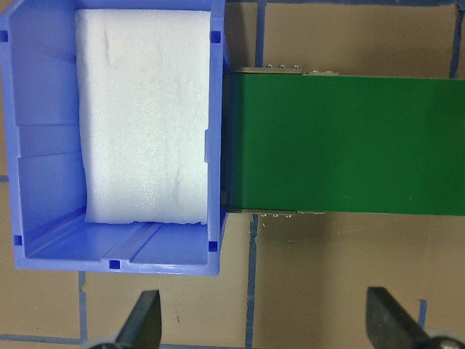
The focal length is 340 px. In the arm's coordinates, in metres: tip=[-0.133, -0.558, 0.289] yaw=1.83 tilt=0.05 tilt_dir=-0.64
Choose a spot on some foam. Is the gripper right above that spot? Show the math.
Foam: pixel (142, 65)
Where the gripper would land: (252, 201)
Offset right in the picture ≈ -0.128 m
Offset up in the picture ≈ 0.156 m
Picture right, in the arm's axes = (cos(yaw), sin(yaw)) = (cos(1.83), sin(1.83)) = (-0.256, 0.967)
Picture up, in the arm's axes = (-sin(yaw), cos(yaw)) = (-0.967, -0.256)
Move = offset right × picture right + offset up × picture up = -0.128 × (-0.256, 0.967) + 0.156 × (-0.967, -0.256) = (-0.118, -0.164) m
Target = tip + move = (-0.133, -0.558) + (-0.118, -0.164) = (-0.251, -0.722) m
Length of the move = √((-0.118)² + (-0.164)²) = 0.202 m
Lined up (within 0.02 m)? 0.202 ≥ 0.02, so no
